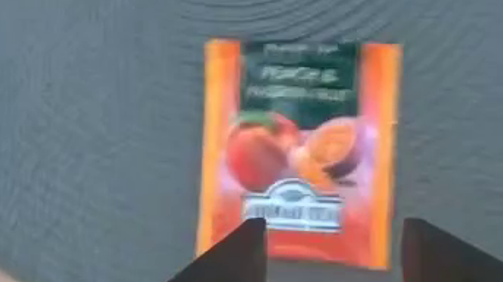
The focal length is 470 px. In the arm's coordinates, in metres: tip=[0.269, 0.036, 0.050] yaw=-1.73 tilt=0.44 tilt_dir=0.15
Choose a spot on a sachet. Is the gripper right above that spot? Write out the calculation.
Sachet: pixel (299, 152)
Going straight down, the gripper lands at: (347, 220)
Gap right in the picture ≈ -0.016 m
Gap up in the picture ≈ 0.024 m
Picture right, in the arm's axes = (cos(yaw), sin(yaw)) = (cos(-1.73), sin(-1.73)) = (-0.159, -0.987)
Picture up, in the arm's axes = (-sin(yaw), cos(yaw)) = (0.987, -0.159)
Move = gap right * picture right + gap up * picture up = -0.016 * (-0.159, -0.987) + 0.024 * (0.987, -0.159) = (0.026, 0.012) m
New position = tip + move = (0.269, 0.036) + (0.026, 0.012) = (0.295, 0.048) m
Length of the move = sqrt(0.026^2 + 0.012^2) = 0.029 m
Lined up (within 0.02 m)? 0.029 >= 0.02, so no
